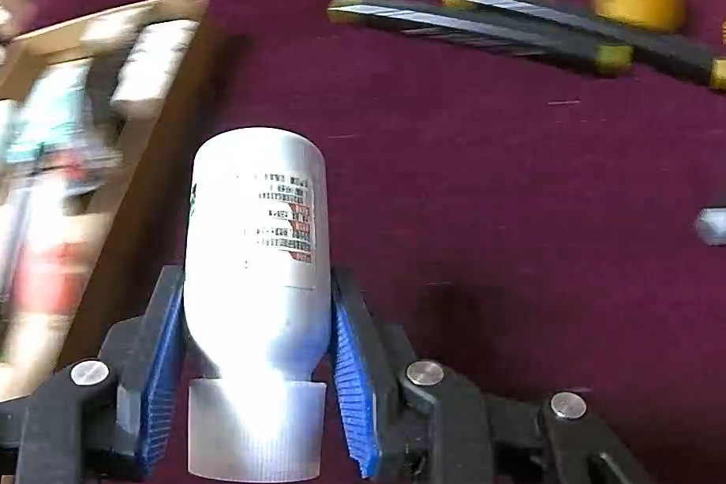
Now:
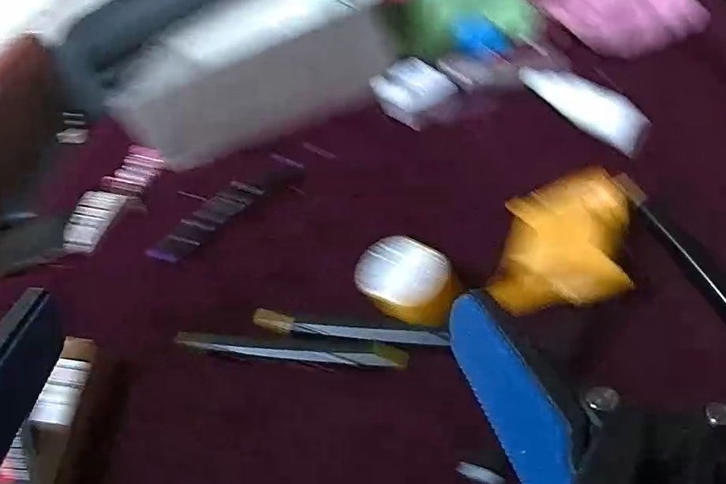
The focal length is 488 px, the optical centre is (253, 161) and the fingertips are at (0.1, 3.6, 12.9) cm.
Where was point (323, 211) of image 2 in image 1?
out of view
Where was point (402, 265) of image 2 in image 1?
out of view
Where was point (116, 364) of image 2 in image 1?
[224, 33]
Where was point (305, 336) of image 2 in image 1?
[491, 10]
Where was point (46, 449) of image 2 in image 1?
[130, 128]
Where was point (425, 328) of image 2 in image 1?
[648, 27]
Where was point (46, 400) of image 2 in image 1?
[132, 70]
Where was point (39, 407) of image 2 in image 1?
[124, 80]
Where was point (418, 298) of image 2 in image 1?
out of view
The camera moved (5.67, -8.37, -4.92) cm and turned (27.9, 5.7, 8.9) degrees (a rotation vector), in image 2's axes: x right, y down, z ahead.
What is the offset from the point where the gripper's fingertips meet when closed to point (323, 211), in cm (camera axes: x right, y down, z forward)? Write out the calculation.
In image 1: out of view, so can't triangulate
Depth ≈ 36.2 cm
Right of the camera = (x − centre x) × depth / focal length = (323 − 253) × 36.2 / 488 = 5.2 cm
Down from the camera = (y − centre y) × depth / focal length = (211 − 161) × 36.2 / 488 = 3.7 cm
Offset = (right, down, depth) − fingertips = (5.2, 3.7, 36.2) − (0.1, 3.6, 12.9) = (5.1, 0.1, 23.3) cm
Would the fingertips close on that exact spot? no
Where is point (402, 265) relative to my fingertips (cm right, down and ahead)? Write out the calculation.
In image 1: out of view, so can't triangulate
Depth ≈ 24.9 cm
Right of the camera ≈ 8.0 cm
Down from the camera ≈ 5.6 cm
Offset = (right, down, depth) − fingertips = (8.0, 5.6, 24.9) − (0.1, 3.6, 12.9) = (7.9, 2.0, 12.0) cm
Would the fingertips close on that exact spot? no
